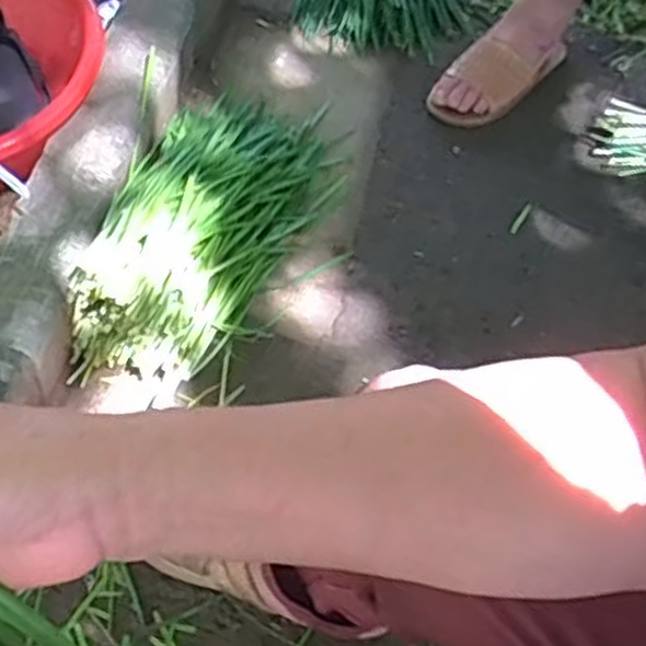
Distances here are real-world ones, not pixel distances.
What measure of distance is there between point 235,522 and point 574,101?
100.7cm

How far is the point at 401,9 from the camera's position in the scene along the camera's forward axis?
3.913ft

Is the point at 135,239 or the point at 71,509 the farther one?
the point at 135,239

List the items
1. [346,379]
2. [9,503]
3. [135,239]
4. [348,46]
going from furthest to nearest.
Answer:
1. [348,46]
2. [346,379]
3. [135,239]
4. [9,503]

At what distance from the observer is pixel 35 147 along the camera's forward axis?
0.86 metres

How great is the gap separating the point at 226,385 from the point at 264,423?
603 millimetres

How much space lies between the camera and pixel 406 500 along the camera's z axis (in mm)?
300

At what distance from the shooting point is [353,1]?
1196mm

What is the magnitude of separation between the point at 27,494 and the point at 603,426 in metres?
0.20

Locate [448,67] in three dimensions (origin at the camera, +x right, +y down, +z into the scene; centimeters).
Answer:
(15.7, -33.4, 112.0)

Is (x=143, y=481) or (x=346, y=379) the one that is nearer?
(x=143, y=481)

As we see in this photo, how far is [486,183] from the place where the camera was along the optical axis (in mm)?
1078

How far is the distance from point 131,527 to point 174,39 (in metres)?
0.84

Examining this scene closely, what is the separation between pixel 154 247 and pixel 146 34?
0.30 m

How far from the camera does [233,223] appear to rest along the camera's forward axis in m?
0.93

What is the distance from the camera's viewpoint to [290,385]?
908 mm

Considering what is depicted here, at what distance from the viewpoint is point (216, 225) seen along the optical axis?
89.9cm

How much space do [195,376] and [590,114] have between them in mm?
631

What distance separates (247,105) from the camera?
1119 millimetres

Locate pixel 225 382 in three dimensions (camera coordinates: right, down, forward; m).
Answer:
(-0.108, 0.064, 0.893)

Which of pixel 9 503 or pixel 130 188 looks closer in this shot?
pixel 9 503

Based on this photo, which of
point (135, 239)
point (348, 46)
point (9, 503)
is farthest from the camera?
point (348, 46)

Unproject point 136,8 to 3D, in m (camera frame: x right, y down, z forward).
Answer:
(-0.227, -0.379, 0.979)
